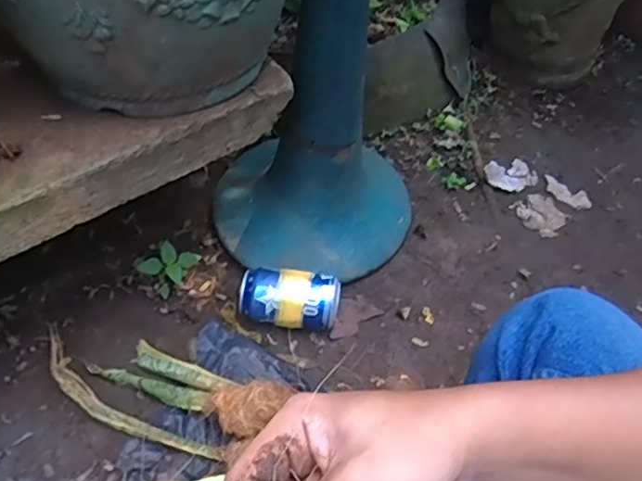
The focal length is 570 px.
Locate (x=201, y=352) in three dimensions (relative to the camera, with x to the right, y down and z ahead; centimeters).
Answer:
(-13.8, 13.0, 68.2)

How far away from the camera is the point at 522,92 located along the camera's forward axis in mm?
1008

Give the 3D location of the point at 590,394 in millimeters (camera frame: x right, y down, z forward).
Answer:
(144, 82, 302)

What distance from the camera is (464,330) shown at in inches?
28.91

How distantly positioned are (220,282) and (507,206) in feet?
1.443

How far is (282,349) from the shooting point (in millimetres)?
698

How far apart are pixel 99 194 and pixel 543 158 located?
0.721m

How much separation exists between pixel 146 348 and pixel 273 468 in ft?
1.463

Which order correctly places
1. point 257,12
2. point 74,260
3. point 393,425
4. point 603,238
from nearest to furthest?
point 393,425
point 257,12
point 74,260
point 603,238

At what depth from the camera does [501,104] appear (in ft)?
3.263

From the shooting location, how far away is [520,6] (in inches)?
37.99

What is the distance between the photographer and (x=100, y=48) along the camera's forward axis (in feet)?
1.420

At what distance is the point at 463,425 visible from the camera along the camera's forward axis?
0.274m

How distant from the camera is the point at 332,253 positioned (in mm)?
751

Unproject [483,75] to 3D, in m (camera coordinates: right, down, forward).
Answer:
(0.291, -0.295, 0.997)

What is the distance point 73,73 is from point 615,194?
2.635ft

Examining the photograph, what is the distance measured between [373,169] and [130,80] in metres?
0.435

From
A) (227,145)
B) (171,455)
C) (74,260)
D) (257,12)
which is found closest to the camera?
(257,12)

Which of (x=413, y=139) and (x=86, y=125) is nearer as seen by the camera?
(x=86, y=125)

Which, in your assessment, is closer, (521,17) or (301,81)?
(301,81)

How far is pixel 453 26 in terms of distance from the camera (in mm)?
911

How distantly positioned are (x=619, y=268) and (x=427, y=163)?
0.325 meters
